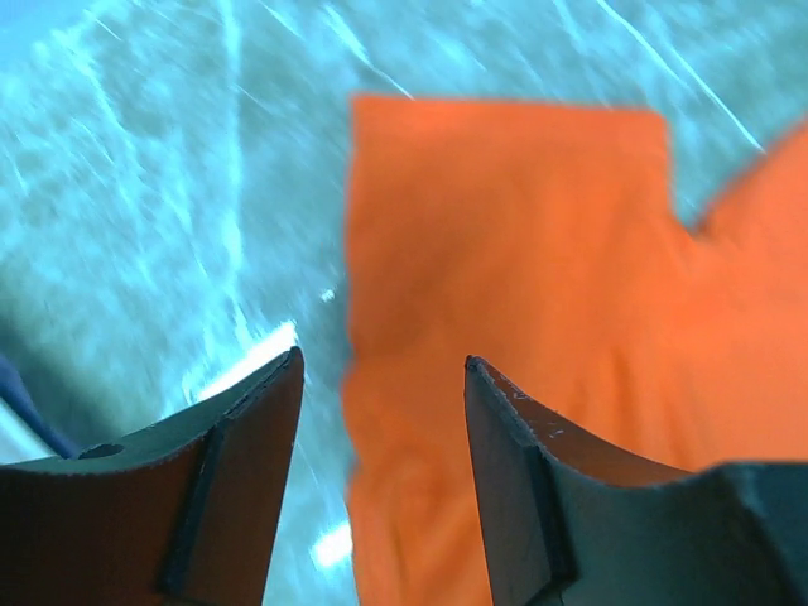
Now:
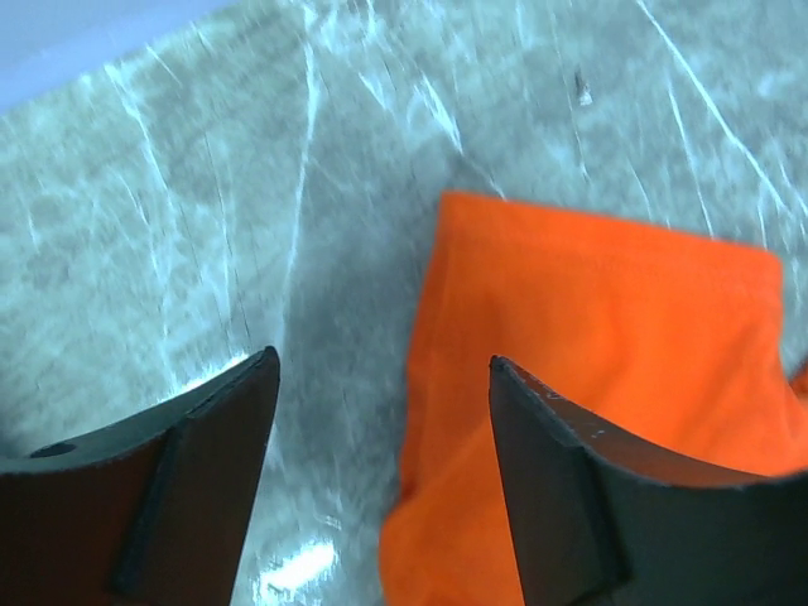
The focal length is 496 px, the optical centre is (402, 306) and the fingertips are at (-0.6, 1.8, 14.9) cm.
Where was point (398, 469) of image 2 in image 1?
[351, 344]
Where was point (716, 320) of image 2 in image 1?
[611, 177]
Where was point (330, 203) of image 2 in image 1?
[260, 123]
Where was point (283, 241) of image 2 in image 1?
[226, 161]
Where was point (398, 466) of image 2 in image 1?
[350, 342]
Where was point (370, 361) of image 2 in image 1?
[313, 252]
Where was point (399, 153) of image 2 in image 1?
[313, 72]
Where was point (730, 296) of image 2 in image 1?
[623, 155]
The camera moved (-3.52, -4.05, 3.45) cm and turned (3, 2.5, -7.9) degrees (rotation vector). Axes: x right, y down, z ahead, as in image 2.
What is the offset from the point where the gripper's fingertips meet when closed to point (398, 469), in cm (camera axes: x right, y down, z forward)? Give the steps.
Same point in image 1: (351, 344)
Lens distortion: small
Corrected for the turn = (351, 344) rotated by (-3, -2.5, 7.9) degrees = (322, 361)
Parallax in y = 361 - 469 = -108 px
Pixels from centre = 361 - 306 = 55 px
Depth = (focal length * move down - pixels from centre * move ahead) / parallax = (496 * (-4.05) - 55 * 3.45) / (-108) = (-2008.8 - 189.75) / (-108) = -2198.55 / (-108) = 20.4 cm
Right of the camera = (x - centre x) * depth / focal length = (398 - 402) * 20.4 / 496 = -0.2 cm
Down from the camera = (y - centre y) * depth / focal length = (469 - 306) * 20.4 / 496 = 6.7 cm
Offset = (right, down, depth) - fingertips = (-0.2, 6.7, 20.4) - (-0.6, 1.8, 14.9) = (0.4, 4.9, 5.5) cm
Between the fingers? no
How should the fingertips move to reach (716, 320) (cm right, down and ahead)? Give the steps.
Same point in image 1: (611, 177)
Lens distortion: small
Corrected for the turn = (611, 177) rotated by (-3, -2.5, 7.9) degrees = (597, 234)
Parallax in x = 597 - 716 = -119 px
Pixels from centre = 597 - 402 = 195 px
Depth = (focal length * move right - pixels from centre * move ahead) / parallax = (496 * (-3.52) - 195 * 3.45) / (-119) = (-1745.92 - 672.75) / (-119) = -2418.67 / (-119) = 20.3 cm
Right of the camera ≈ 13.0 cm
Down from the camera ≈ 0.6 cm
Offset = (right, down, depth) - fingertips = (13.0, 0.6, 20.3) - (-0.6, 1.8, 14.9) = (13.6, -1.2, 5.4) cm
Between the fingers? no
